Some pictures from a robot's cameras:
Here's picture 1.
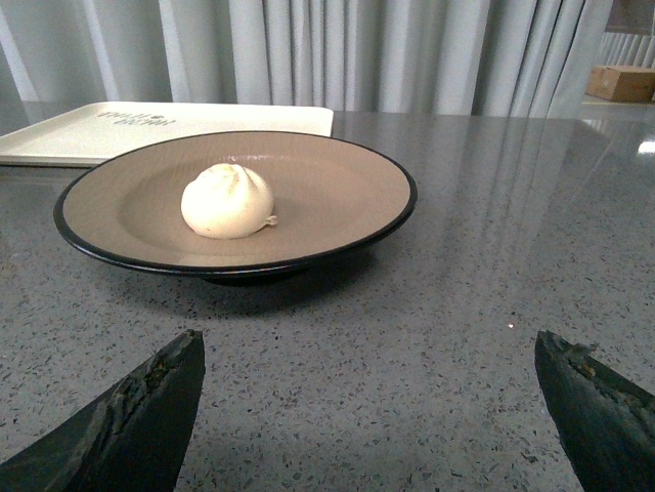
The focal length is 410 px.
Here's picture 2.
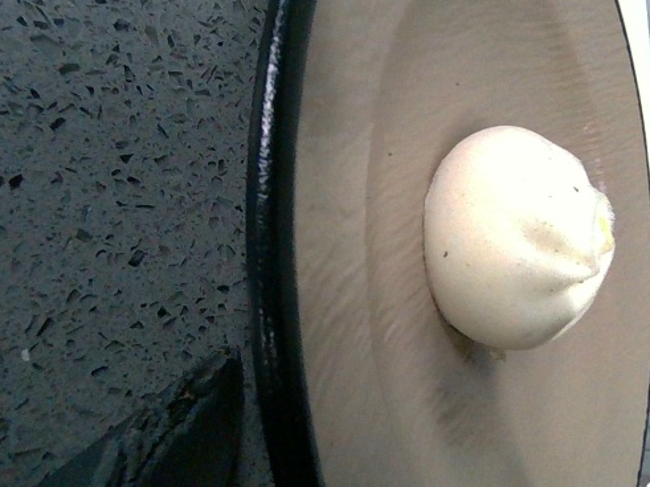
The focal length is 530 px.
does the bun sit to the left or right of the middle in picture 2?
right
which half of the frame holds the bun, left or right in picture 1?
left
